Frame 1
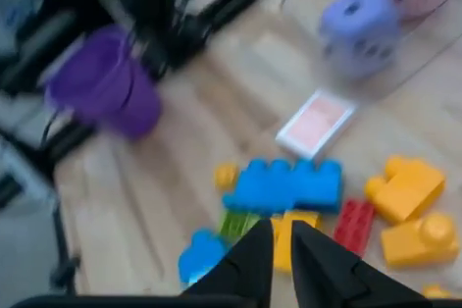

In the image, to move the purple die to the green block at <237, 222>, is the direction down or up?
Down.
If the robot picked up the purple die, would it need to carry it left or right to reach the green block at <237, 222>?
Left.
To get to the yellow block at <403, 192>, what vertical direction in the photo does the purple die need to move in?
Down.
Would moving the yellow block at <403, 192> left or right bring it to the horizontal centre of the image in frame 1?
Left.
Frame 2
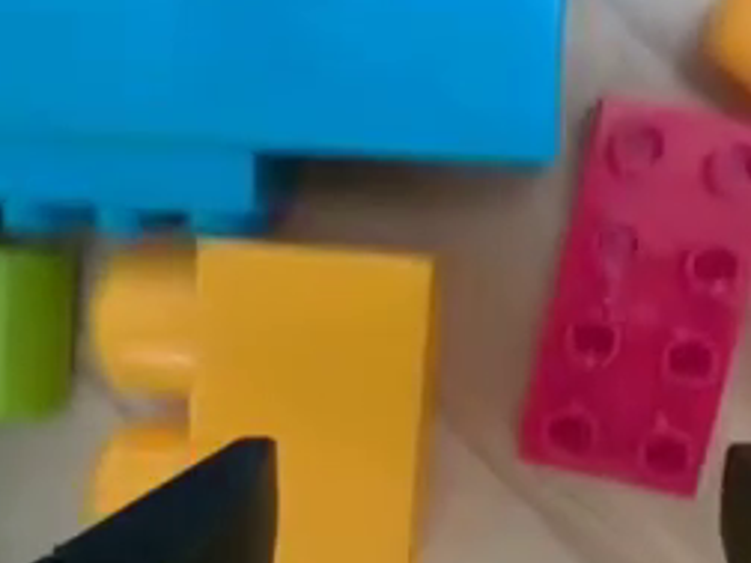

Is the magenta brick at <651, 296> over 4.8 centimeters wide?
No.
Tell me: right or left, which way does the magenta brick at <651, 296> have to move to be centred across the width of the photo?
Left.
